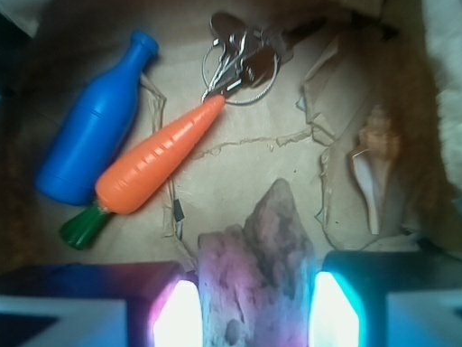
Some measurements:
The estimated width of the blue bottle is three centimetres.
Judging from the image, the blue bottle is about eleven centimetres long.
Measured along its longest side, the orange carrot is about nine centimetres.
